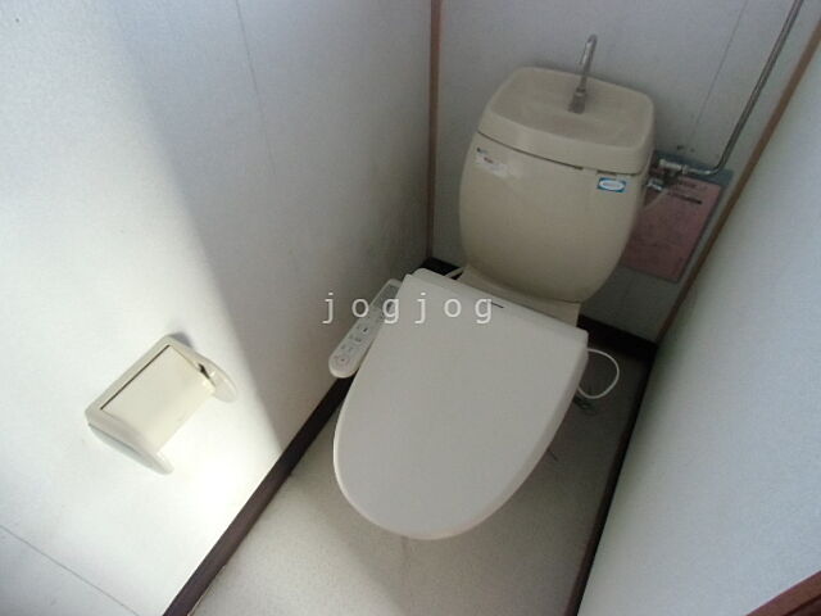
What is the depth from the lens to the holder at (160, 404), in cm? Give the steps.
Edge pixels: (199, 353), (117, 448)
True span across the view ≈ 17.9 cm
Span in the image = √((199 - 117)² + (448 - 353)²) = 125 px
Focal length ≈ 570 px
Distance from the camera = focal length × true span / span in the image = 570 × 17.9 / 125 = 81.6 cm
